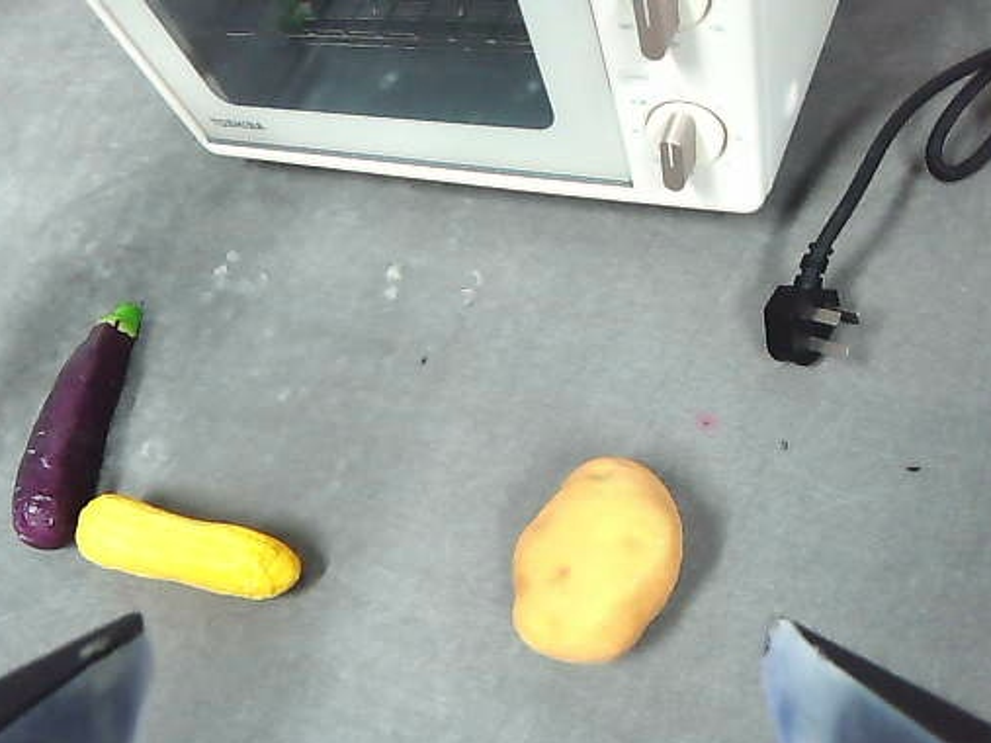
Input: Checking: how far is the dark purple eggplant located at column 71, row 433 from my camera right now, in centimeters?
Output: 51 cm
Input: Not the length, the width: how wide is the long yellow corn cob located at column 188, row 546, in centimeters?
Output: 3 cm
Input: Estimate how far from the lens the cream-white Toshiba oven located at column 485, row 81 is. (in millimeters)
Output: 424 mm
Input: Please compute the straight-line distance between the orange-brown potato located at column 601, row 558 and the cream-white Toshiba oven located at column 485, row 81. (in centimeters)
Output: 24 cm
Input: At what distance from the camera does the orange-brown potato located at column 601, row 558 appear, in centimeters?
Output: 35 cm
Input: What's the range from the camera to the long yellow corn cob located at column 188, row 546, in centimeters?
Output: 44 cm
